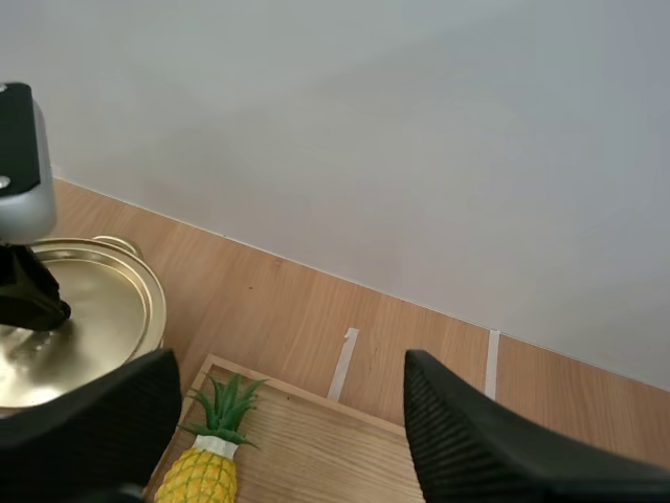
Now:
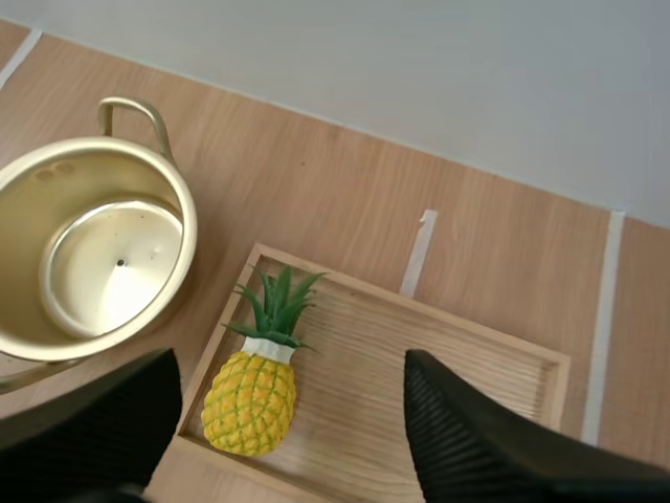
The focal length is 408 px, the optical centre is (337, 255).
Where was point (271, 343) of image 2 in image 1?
[219, 439]
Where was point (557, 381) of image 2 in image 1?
hidden
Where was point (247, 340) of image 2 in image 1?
[198, 437]
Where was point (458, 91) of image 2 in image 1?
[370, 242]
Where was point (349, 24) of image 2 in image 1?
[291, 194]
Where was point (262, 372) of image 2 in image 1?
[210, 465]
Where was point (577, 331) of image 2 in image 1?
hidden
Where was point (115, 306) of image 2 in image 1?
hidden
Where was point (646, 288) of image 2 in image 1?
[518, 391]
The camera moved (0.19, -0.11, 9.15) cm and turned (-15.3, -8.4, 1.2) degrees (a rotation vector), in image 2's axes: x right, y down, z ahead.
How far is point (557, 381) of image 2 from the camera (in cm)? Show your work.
In image 1: hidden, so can't triangulate
Estimated depth ≈ 30.2 cm
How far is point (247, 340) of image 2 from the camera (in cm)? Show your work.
In image 1: (198, 437)
Lens distortion: small
Corrected for the turn = (198, 437) rotated by (15.3, 8.4, -1.2) degrees = (272, 316)
Disparity in x = 272 - 247 = 25 px
Pixels from centre = 272 - 337 = -65 px
Depth = (focal length × move right - pixels from centre × move ahead) / disparity = (408 × 0.19 - (-65) × 9.15) / 25 = (77.52 - (-594.75)) / 25 = 672.27 / 25 = 26.9 cm
